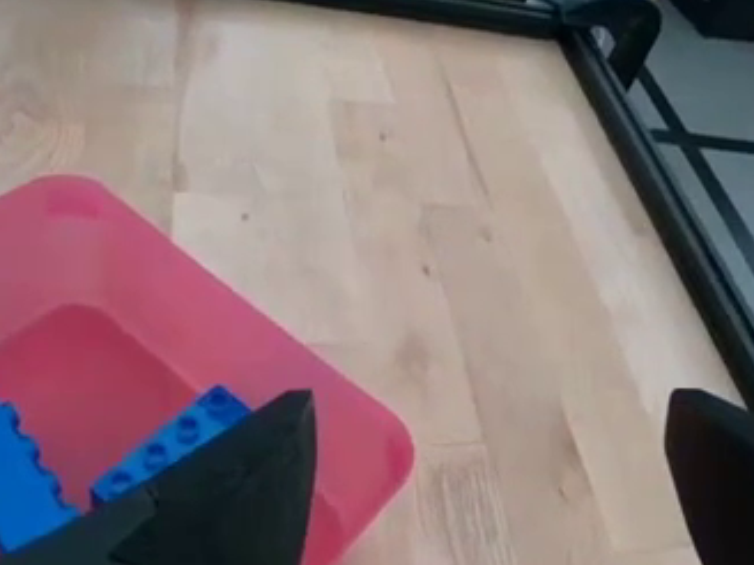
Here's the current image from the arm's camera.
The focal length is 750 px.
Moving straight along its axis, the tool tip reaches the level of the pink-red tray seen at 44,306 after 20.0 cm.
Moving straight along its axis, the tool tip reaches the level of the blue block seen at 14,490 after 10.7 cm.
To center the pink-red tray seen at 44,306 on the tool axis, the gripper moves 17.3 cm to the left and 6.2 cm down.
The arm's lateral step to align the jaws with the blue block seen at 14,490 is 14.3 cm to the left.
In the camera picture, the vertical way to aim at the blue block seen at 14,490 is down.
